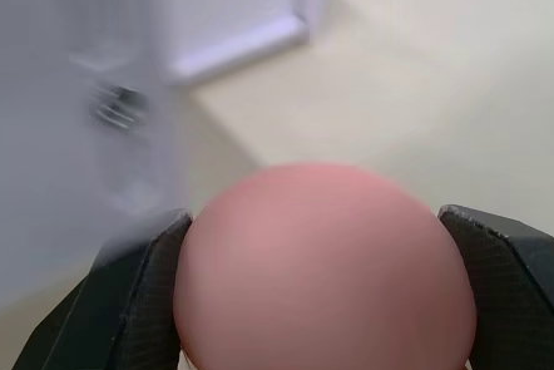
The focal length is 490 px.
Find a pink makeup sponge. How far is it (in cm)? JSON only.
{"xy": [327, 305], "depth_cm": 7.4}
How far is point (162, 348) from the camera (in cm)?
7.4
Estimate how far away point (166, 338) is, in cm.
7.7
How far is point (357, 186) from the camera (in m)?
0.090
